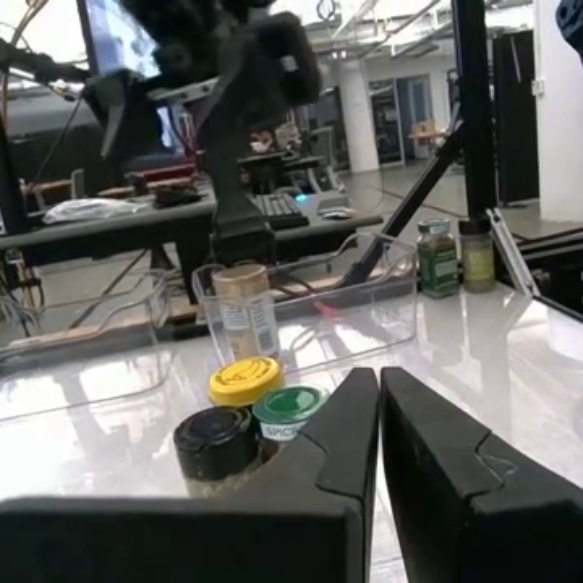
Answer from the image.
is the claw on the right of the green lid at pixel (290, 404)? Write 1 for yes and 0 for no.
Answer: 1
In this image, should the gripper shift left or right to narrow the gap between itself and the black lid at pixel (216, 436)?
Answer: Left
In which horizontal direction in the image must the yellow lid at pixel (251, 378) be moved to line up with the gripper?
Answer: Right
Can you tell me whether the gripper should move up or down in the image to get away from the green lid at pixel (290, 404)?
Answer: Up
